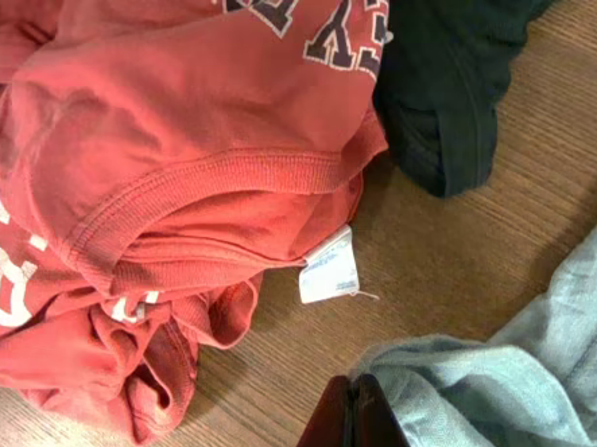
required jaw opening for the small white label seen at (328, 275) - 1in
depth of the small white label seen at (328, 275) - 9in
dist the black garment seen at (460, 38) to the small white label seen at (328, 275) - 5in
